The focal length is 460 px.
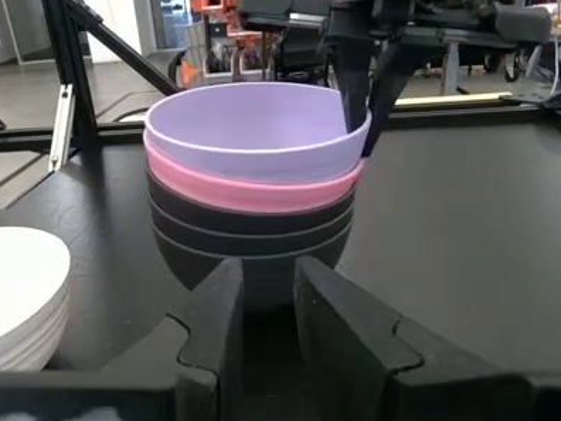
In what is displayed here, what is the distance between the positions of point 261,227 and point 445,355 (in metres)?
0.186

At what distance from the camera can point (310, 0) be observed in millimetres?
288

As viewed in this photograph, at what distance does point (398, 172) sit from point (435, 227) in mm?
128

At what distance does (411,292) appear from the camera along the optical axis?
35.8cm

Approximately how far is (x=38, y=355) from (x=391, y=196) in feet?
1.228

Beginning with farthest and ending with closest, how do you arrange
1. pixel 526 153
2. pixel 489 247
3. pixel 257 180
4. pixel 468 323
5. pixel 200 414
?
pixel 526 153, pixel 489 247, pixel 468 323, pixel 257 180, pixel 200 414

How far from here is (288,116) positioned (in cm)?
34.9

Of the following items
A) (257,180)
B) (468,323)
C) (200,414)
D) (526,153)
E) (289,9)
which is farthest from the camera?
(526,153)

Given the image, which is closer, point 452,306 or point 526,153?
point 452,306

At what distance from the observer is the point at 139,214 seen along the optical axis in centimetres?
49.0

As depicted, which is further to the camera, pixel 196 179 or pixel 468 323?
pixel 468 323

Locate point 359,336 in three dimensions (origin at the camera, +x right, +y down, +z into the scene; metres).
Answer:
(0.011, 0.019, 0.070)

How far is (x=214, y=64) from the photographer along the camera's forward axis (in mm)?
2528

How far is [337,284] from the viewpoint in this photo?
0.297 feet

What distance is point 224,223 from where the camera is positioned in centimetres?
24.6

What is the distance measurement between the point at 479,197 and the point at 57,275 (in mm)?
406

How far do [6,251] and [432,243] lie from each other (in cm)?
34.6

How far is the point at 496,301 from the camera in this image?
348mm

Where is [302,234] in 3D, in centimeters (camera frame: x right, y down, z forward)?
(1.1, 1.3, 25.9)

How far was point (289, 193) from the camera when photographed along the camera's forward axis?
0.795ft

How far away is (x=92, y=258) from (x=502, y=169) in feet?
1.490

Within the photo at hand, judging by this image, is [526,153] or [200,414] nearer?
[200,414]

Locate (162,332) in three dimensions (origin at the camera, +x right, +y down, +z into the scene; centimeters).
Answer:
(-1.8, 1.8, 6.7)
